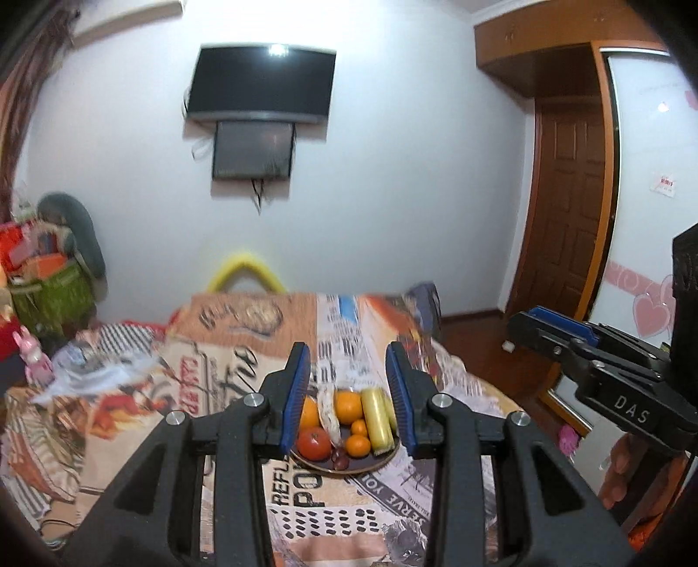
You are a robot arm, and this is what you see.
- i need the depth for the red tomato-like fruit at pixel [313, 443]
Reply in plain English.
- From where the picture was taken, the red tomato-like fruit at pixel [313, 443] is about 31.4 cm away.
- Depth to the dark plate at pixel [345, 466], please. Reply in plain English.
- From the viewpoint of this photo, the dark plate at pixel [345, 466] is 30.9 cm away.
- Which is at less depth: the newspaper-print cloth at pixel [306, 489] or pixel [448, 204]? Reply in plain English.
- Of the newspaper-print cloth at pixel [306, 489] and pixel [448, 204], the shallower in depth is the newspaper-print cloth at pixel [306, 489].
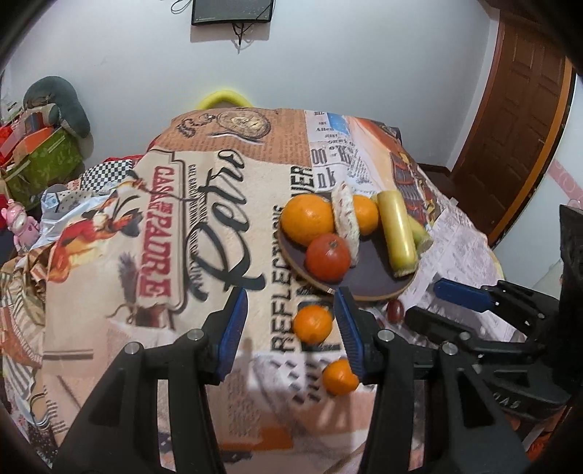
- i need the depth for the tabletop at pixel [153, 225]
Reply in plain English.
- From where the picture was taken, the tabletop at pixel [153, 225] is about 24.6 cm away.
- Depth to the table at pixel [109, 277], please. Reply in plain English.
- From the viewpoint of this photo, the table at pixel [109, 277] is 19.0 cm away.
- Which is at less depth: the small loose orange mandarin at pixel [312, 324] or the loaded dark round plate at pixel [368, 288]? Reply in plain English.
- Of the small loose orange mandarin at pixel [312, 324] and the loaded dark round plate at pixel [368, 288], the shallower in depth is the small loose orange mandarin.
